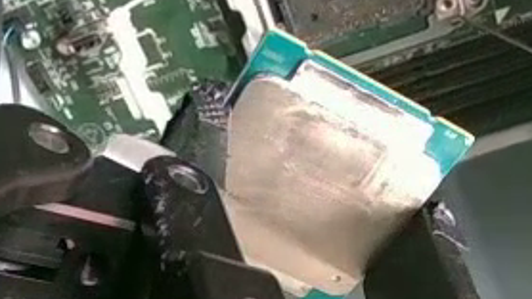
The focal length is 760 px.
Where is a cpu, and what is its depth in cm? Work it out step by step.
Pixel: (326, 188)
Edge pixels: (228, 124), (400, 223)
Size in pixels = √((400 − 228)² + (223 − 124)²) = 198 px
True size ≈ 3.9 cm
Distance from the camera = focal length × true size / size in pixels = 760 × 3.9 / 198 = 15.0 cm
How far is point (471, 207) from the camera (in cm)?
31.6
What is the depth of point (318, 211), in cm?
14.9
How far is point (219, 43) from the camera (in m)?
0.32
